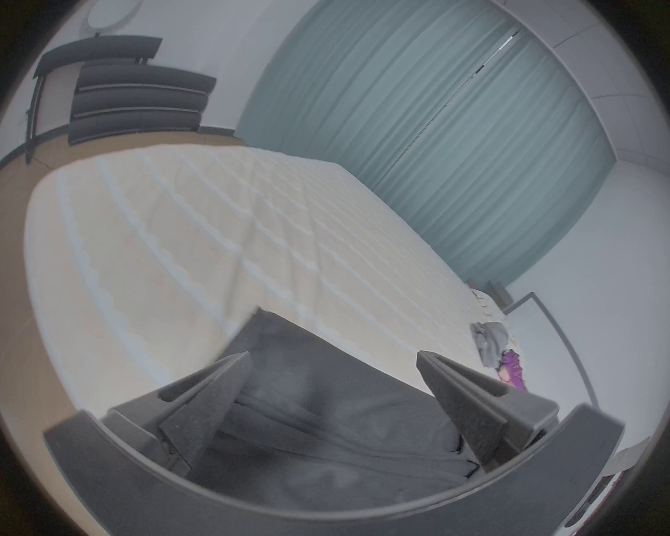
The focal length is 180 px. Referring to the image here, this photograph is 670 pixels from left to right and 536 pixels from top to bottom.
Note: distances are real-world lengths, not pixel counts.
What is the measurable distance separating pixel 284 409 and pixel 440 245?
176.4cm

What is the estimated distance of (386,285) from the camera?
0.413m

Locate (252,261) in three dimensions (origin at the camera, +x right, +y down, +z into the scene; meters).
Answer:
(-0.109, -0.009, 0.229)

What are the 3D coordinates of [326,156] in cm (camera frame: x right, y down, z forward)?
(-6.8, -102.1, 148.7)

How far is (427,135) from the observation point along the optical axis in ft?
3.771

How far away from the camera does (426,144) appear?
46.59 inches

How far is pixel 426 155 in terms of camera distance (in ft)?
4.026

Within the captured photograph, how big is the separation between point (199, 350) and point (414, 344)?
1.159ft

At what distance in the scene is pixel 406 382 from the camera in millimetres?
247

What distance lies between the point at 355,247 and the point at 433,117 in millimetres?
1507

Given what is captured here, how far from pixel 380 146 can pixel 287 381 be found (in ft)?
5.498

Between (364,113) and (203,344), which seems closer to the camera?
(203,344)

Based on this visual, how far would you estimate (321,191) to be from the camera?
574 mm

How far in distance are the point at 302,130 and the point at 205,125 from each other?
1.001 m

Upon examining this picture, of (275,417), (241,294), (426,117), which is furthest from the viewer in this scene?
(426,117)

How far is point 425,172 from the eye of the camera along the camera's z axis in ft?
4.242

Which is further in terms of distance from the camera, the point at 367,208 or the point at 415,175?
the point at 415,175

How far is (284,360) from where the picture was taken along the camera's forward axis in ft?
0.542

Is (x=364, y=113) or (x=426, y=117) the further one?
(x=364, y=113)

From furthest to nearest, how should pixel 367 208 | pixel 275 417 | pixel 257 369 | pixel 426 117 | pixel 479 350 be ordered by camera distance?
pixel 426 117
pixel 367 208
pixel 479 350
pixel 257 369
pixel 275 417

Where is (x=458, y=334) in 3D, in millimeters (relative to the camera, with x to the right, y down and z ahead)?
(412, 221, 507)

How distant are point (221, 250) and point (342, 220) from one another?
36.4 centimetres

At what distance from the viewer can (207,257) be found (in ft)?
0.621
